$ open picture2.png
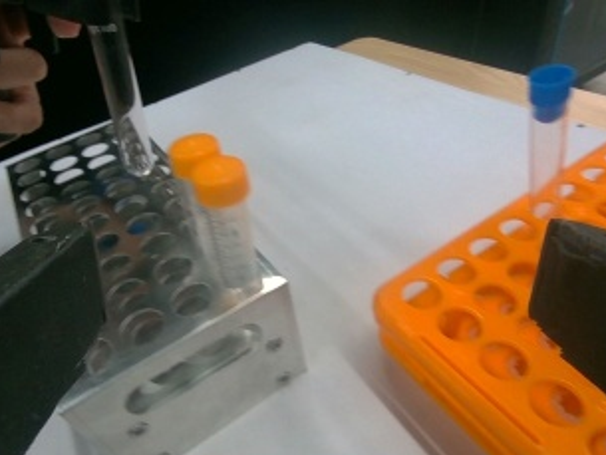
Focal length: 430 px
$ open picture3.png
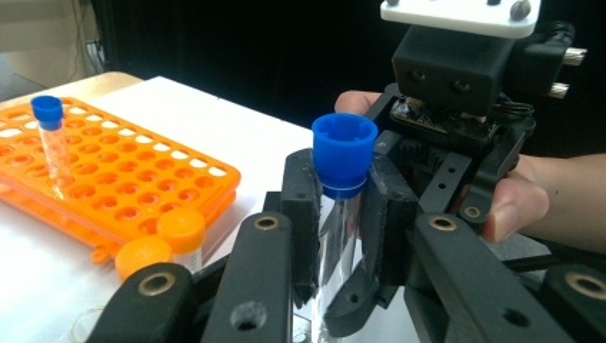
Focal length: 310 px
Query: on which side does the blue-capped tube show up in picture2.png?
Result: Right.
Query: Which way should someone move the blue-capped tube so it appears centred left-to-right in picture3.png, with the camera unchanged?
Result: Right.
